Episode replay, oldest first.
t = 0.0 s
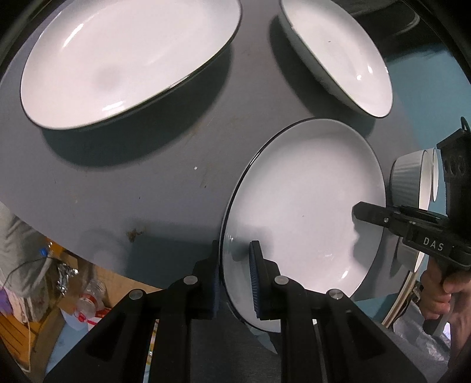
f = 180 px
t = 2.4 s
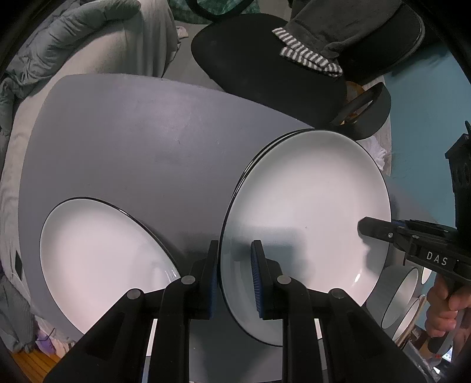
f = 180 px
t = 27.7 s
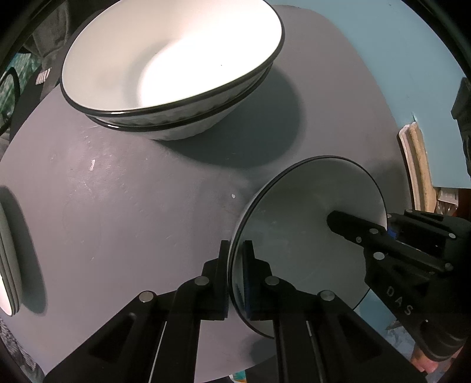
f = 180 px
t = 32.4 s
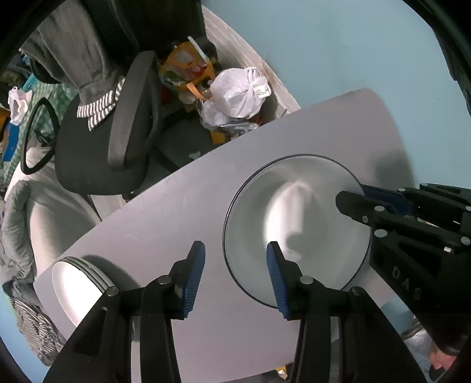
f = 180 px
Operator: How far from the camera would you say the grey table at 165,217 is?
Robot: 8.1 inches
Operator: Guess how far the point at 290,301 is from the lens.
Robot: 2.6 inches
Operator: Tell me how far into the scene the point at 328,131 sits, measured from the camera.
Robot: 7.9 inches
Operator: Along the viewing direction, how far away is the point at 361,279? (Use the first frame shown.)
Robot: 5.6 inches
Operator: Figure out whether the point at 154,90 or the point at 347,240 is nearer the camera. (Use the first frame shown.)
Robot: The point at 154,90
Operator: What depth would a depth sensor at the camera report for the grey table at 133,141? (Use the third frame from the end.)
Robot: 5.4 inches
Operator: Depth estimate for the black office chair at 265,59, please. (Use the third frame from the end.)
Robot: 14.9 inches
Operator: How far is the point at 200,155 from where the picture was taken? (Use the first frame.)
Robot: 4.4 inches
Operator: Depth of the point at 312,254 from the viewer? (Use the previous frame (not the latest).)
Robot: 5.0 inches
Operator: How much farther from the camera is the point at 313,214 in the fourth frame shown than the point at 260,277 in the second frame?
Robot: 2.9 inches
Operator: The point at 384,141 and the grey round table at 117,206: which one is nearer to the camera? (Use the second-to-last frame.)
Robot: The grey round table at 117,206
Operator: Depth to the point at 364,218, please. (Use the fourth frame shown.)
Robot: 3.8 inches
